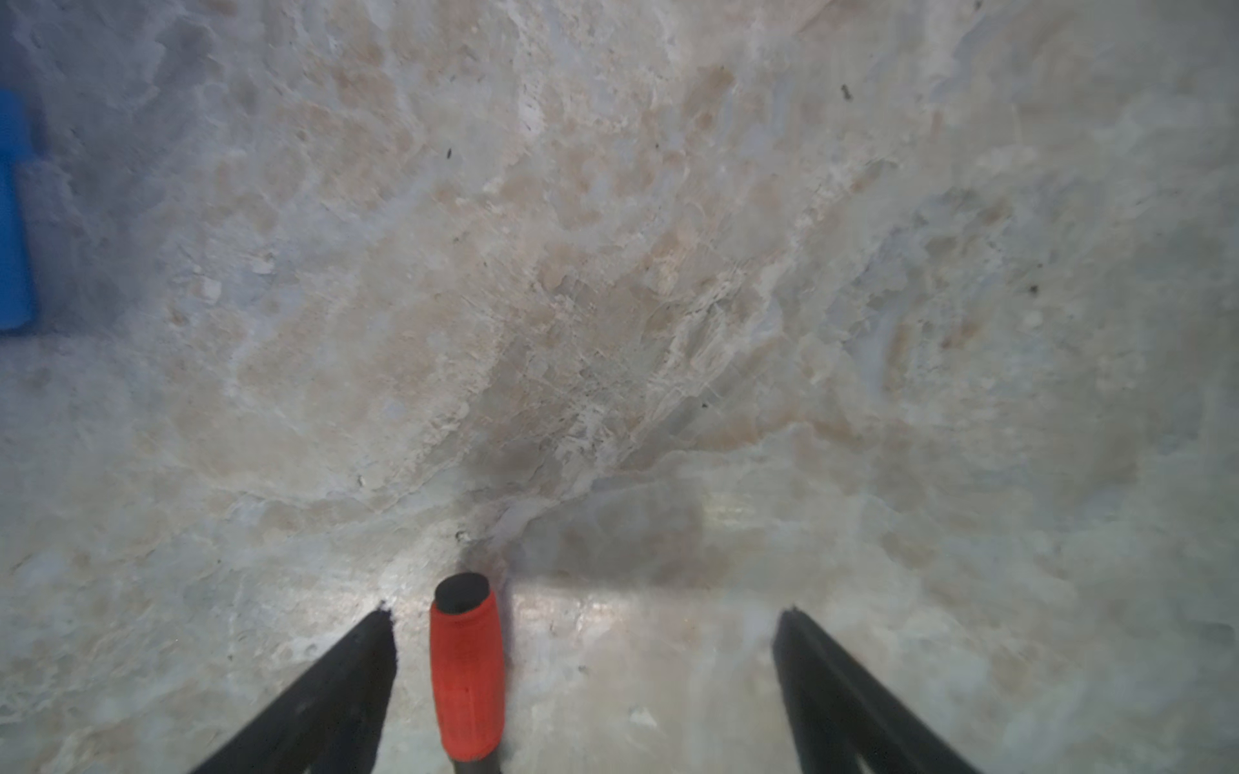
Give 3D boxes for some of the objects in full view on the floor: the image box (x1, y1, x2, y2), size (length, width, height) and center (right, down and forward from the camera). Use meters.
- red screwdriver handle: [430, 573, 505, 764]; [0.044, 0.017, 0.019]; [-0.039, 0.068, 0.116] m

